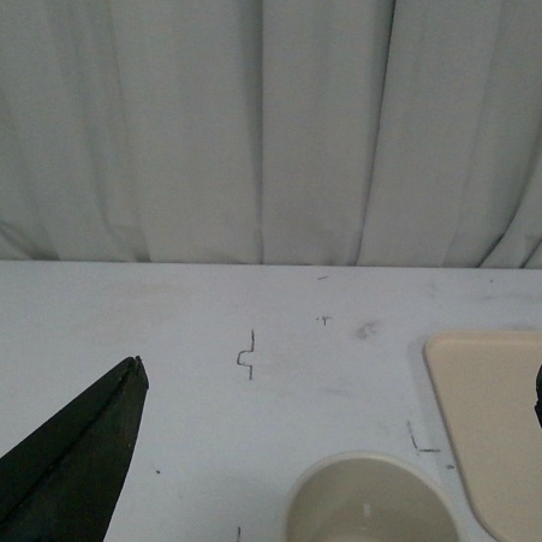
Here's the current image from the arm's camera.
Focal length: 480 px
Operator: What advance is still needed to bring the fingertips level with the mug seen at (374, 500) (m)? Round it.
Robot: 0.11 m along the approach axis.
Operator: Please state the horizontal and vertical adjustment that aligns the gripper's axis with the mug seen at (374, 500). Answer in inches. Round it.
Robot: The gripper should go 2 in right and 8 in down.
